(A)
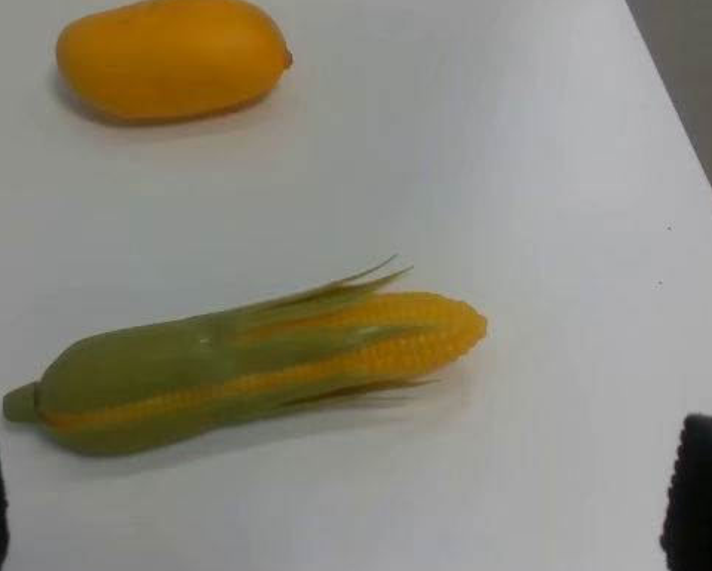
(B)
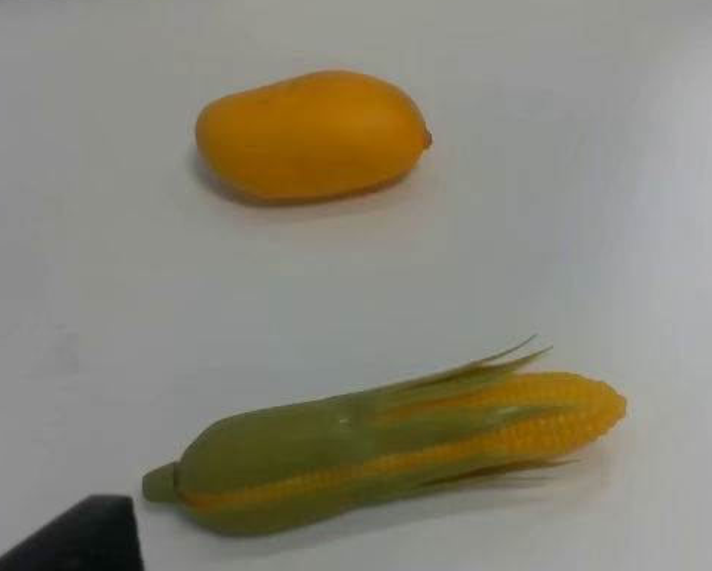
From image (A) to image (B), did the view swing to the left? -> Yes
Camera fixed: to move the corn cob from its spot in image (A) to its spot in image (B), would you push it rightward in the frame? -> Yes
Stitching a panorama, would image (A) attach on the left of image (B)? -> No
